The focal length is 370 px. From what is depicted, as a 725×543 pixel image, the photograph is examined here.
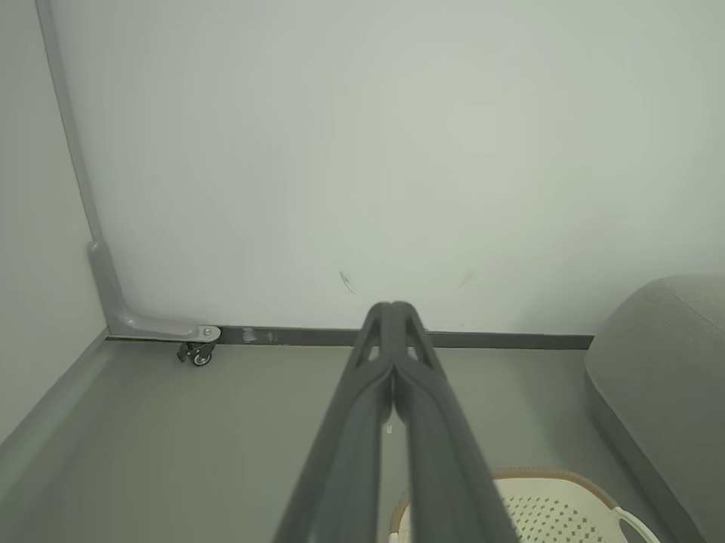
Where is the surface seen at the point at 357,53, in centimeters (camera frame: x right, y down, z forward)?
(-0.7, -32.6, 54.0)

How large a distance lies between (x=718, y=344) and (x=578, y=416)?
1.060 ft

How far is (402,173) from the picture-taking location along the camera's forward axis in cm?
63.6

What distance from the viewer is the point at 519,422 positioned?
67.1cm

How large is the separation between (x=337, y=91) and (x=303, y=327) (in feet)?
1.531

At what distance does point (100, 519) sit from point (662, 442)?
30.48 inches

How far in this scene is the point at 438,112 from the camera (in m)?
0.585

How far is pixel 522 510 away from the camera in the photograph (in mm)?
454

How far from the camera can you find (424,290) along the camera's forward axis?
2.502 feet

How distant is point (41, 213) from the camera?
531 mm

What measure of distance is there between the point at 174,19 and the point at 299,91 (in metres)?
0.189

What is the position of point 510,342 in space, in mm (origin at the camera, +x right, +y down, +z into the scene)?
(351, 169, 847)

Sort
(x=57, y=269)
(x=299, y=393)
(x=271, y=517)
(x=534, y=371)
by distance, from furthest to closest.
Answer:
(x=534, y=371), (x=299, y=393), (x=57, y=269), (x=271, y=517)

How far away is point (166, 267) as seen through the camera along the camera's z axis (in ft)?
2.326

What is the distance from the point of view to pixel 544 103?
577 mm

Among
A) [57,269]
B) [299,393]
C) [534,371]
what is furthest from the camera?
[534,371]

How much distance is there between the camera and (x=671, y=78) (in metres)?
0.553

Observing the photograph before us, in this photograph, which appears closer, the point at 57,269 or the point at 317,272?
the point at 57,269

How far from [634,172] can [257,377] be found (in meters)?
0.819

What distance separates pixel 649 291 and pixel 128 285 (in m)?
0.920

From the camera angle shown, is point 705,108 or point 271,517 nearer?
point 271,517

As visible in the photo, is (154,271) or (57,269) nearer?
(57,269)

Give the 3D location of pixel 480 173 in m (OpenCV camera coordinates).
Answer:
(0.211, -0.176, 0.637)
